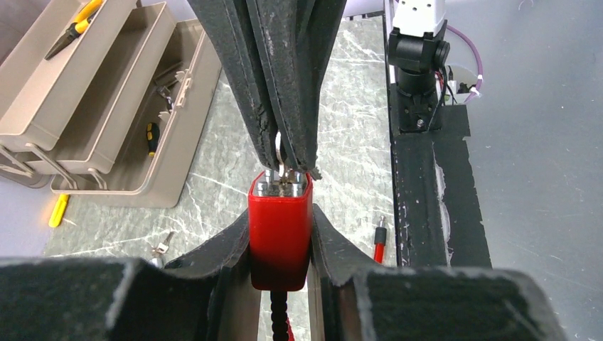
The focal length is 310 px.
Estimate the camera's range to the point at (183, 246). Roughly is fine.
About 551 mm
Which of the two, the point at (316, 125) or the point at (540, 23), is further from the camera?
The point at (540, 23)
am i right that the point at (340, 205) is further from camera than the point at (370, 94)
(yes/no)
No
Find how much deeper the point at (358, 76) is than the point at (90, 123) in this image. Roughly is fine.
About 108 mm
